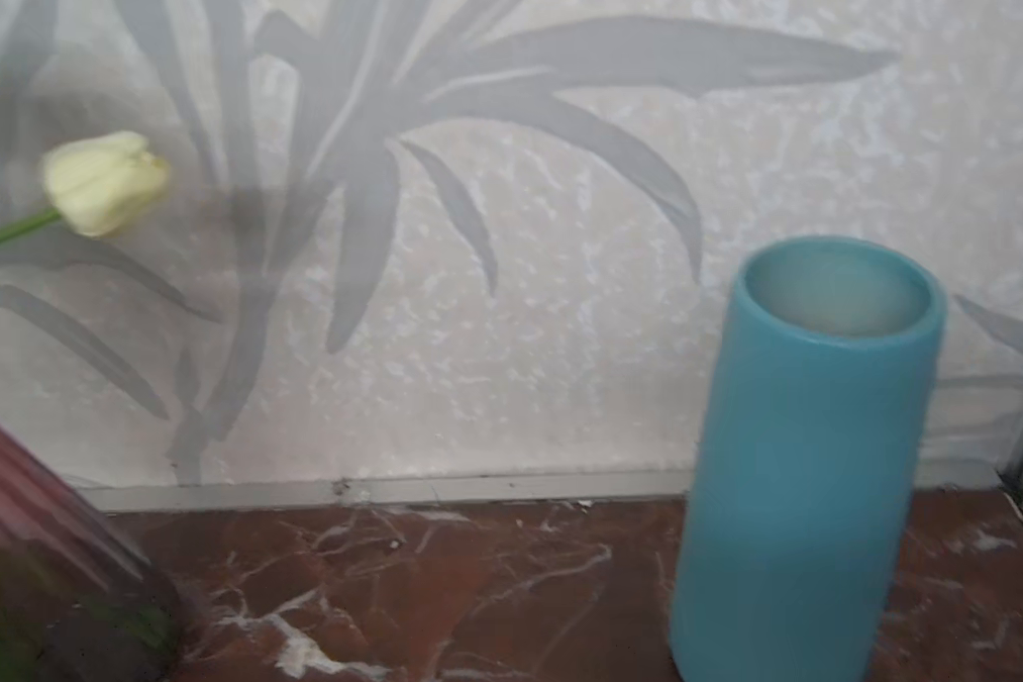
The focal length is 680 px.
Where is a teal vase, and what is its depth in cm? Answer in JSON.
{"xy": [806, 488], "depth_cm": 24.6}
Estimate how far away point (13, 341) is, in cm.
44.2
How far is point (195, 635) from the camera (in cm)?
39.7
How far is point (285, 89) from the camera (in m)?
0.353
